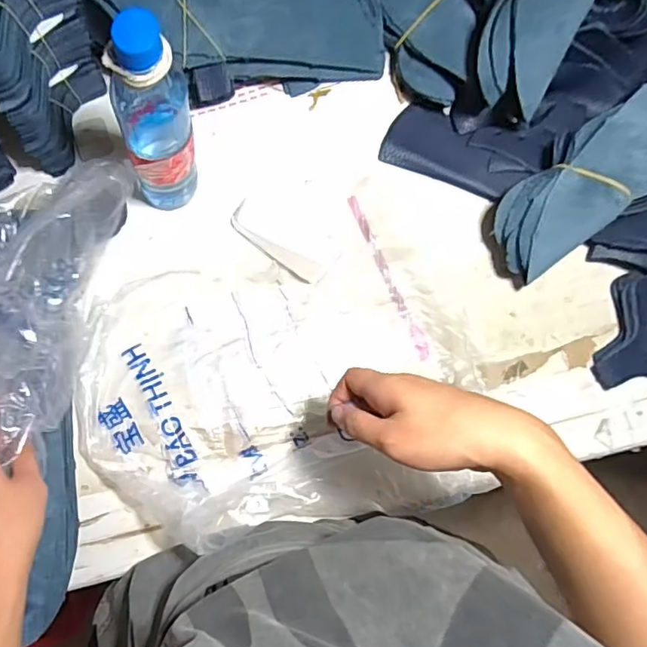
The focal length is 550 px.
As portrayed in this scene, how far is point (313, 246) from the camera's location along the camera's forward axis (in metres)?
0.580

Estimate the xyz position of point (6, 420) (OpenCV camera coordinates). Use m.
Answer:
(-0.246, 0.075, 0.381)

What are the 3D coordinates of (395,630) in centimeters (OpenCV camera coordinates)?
(3.9, 17.4, 30.3)

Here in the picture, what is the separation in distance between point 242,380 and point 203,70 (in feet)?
0.979

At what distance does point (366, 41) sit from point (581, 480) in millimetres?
467

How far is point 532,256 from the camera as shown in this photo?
567 mm

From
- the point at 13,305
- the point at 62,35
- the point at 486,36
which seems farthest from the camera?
the point at 486,36

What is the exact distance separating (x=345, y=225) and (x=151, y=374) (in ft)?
0.819

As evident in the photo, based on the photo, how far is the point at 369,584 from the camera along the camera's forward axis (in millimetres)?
334

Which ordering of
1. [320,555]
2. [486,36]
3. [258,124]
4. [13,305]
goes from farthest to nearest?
[258,124] → [486,36] → [13,305] → [320,555]

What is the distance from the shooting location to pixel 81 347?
492mm

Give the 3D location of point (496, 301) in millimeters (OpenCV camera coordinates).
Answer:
(163, -15, 605)

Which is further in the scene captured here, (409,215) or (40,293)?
(409,215)

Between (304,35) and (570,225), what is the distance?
1.022 ft

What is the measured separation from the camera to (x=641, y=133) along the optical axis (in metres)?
0.568

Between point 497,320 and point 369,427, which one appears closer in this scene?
point 369,427

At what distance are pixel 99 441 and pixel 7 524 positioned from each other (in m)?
0.176

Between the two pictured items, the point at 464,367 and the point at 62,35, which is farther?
the point at 464,367

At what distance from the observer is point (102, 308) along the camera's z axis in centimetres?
51.9

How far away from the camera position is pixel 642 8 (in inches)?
22.85

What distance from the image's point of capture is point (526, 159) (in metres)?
0.615

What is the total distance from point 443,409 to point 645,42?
1.566ft

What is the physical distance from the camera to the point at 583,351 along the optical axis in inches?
24.40
